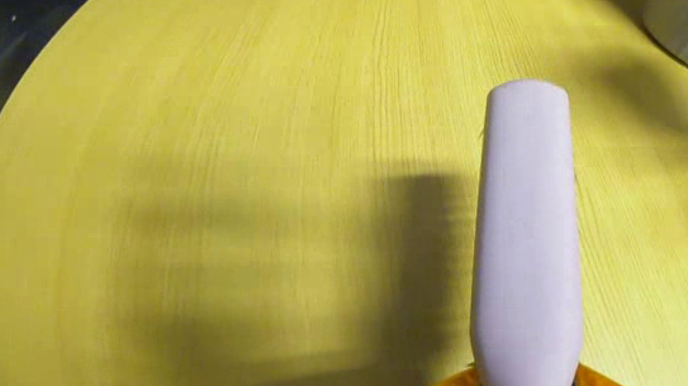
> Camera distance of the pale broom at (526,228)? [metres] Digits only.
0.112
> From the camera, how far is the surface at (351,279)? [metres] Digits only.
0.223
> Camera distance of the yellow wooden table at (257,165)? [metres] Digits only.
0.268
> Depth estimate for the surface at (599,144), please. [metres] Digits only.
0.278
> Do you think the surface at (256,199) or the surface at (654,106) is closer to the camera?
surface at (256,199)
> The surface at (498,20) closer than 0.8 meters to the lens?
Yes
